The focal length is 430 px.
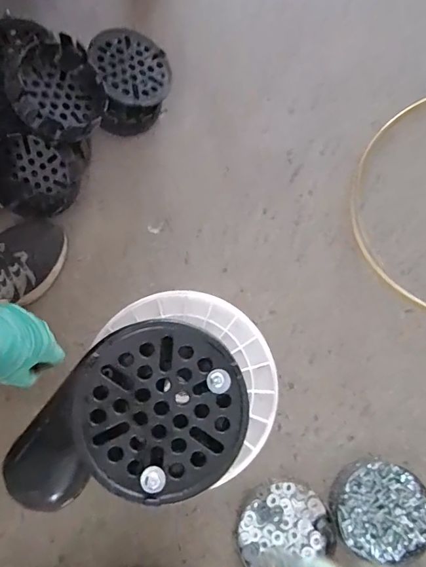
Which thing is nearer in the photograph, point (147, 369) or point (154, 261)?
point (147, 369)

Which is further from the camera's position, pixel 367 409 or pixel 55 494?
pixel 367 409

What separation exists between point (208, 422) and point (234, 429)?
2.1 cm

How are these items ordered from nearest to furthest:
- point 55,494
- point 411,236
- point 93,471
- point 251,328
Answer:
point 93,471 → point 55,494 → point 251,328 → point 411,236

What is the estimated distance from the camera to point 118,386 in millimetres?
338

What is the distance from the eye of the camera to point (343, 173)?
2.342 ft

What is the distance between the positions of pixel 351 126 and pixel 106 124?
409 mm

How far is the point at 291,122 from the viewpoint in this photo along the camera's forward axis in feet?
2.430

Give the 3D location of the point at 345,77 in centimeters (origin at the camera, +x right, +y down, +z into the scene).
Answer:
(22.6, -35.1, 72.7)

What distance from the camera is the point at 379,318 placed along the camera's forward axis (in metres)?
0.659

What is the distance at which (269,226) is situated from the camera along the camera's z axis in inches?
27.39

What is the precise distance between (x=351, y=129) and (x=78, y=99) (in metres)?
0.445

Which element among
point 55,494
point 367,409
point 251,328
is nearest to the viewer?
point 55,494

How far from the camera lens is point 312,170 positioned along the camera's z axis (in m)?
0.718

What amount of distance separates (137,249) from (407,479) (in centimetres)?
51.9

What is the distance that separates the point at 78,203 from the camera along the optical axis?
674 millimetres

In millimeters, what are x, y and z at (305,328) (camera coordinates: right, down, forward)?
(142, 69, 652)

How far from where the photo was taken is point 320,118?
0.733 meters

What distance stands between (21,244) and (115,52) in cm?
33.5

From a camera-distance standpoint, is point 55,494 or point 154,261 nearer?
point 55,494

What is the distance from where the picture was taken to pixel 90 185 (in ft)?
2.221

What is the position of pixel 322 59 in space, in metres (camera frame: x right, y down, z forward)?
(0.188, -0.386, 0.738)

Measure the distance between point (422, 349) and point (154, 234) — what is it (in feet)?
1.485
